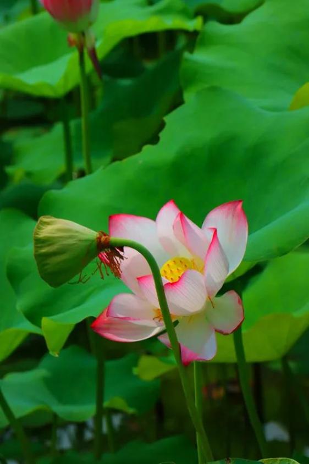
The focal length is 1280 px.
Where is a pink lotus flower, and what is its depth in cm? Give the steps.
Pixel: (180, 279)
Edges: (142, 339), (226, 203)
Size in pixels = sqrt((226 - 142)**2 + (339 - 203)**2) = 160 px
True size ~ 20.3 cm
Distance = focal length * true size / size in pixels = 1280 * 20.3 / 160 = 162.4 cm
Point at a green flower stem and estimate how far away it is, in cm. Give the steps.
Pixel: (248, 391)
Edges: (235, 331), (263, 456)
Size in pixels = sqrt((263 - 235)**2 + (456 - 331)**2) = 128 px
True size ~ 18.6 cm
Distance = focal length * true size / size in pixels = 1280 * 18.6 / 128 = 186.0 cm
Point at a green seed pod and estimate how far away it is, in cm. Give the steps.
Pixel: (62, 249)
Edges: (48, 283), (74, 222)
Size in pixels = sqrt((74 - 48)**2 + (283 - 222)**2) = 66 px
True size ~ 7.7 cm
Distance = focal length * true size / size in pixels = 1280 * 7.7 / 66 = 149.3 cm
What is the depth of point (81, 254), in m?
1.48
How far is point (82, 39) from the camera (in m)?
2.38
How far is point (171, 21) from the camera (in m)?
2.66
